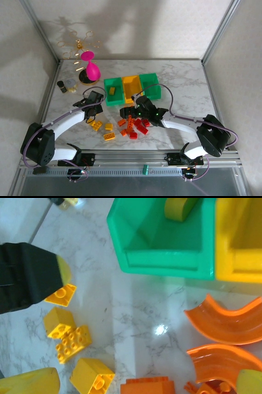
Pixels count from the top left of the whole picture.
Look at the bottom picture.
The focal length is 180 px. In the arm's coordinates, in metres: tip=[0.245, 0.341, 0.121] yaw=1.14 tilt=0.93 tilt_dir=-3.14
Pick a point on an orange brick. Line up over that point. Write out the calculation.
Orange brick: at (148, 391)
Spot straight below the gripper: (196, 379)
Offset right in the picture ≈ -0.042 m
Offset up in the picture ≈ -0.010 m
Picture right, in the arm's axes = (cos(yaw), sin(yaw)) = (cos(1.14), sin(1.14)) = (0.418, 0.909)
Picture up, in the arm's axes = (-sin(yaw), cos(yaw)) = (-0.909, 0.418)
Move = offset right × picture right + offset up × picture up = -0.042 × (0.418, 0.909) + (-0.010) × (-0.909, 0.418) = (-0.008, -0.042) m
New position = tip + move = (0.245, 0.341) + (-0.008, -0.042) = (0.237, 0.299) m
Length of the move = √((-0.008)² + (-0.042)²) = 0.043 m
Lined up before moving (within 0.02 m)? 0.043 ≥ 0.02, so no
